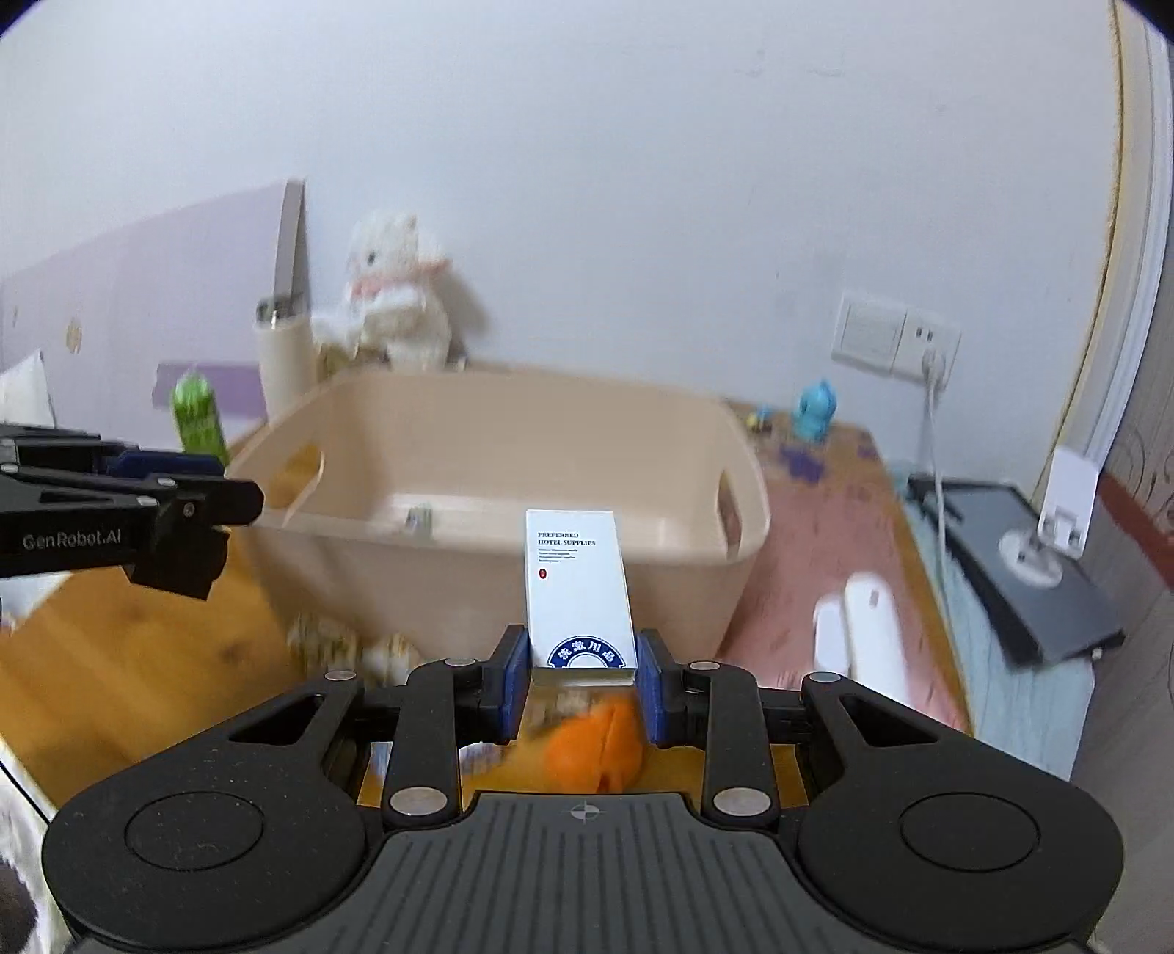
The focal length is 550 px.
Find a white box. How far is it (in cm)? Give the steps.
Pixel: (577, 588)
Edges: (527, 599), (627, 595)
Size in pixels = √((627 - 527)² + (599 - 595)²) = 100 px
True size ≈ 2.7 cm
Distance from the camera = focal length · true size / size in pixels = 550 · 2.7 / 100 = 14.8 cm
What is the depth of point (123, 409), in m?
0.825
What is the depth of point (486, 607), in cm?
25.7
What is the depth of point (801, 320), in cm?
62.1
